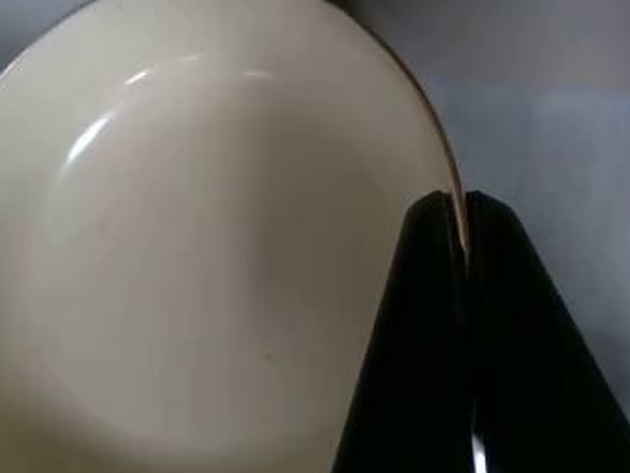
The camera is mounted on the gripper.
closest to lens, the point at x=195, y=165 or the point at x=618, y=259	The point at x=195, y=165
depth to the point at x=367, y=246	16.6cm
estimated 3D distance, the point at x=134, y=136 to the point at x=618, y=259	57.8cm
